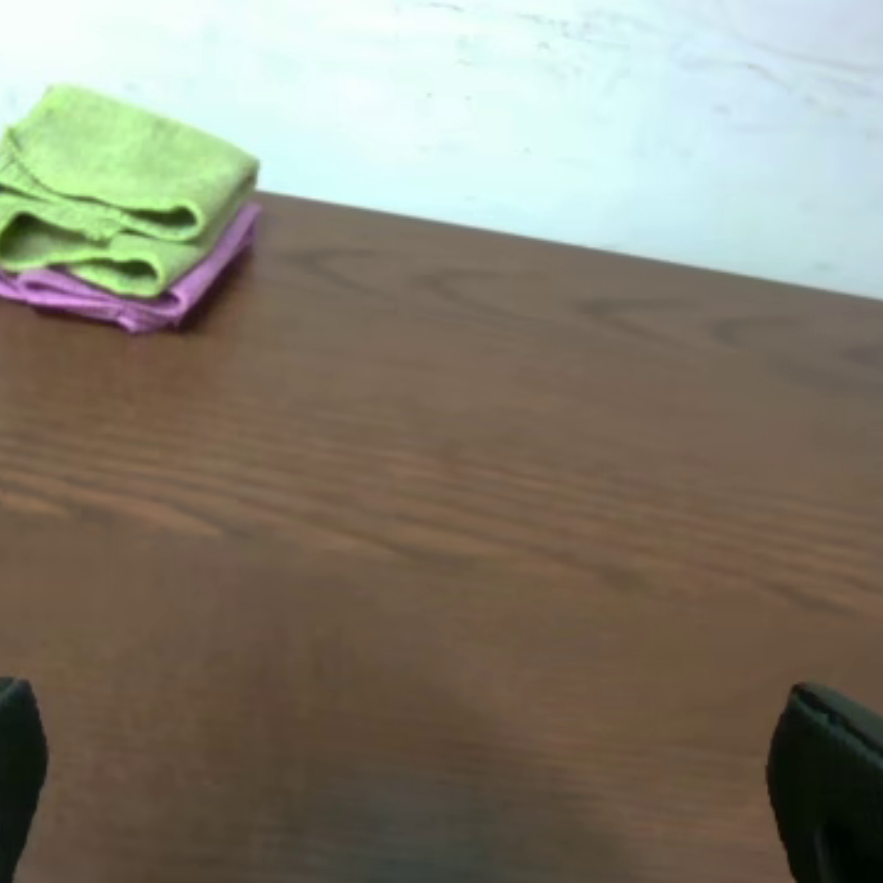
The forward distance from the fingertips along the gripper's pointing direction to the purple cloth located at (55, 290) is 0.327 meters.
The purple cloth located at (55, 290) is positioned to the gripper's left.
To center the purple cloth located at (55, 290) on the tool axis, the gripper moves 0.178 meters to the left and 0.037 meters down.
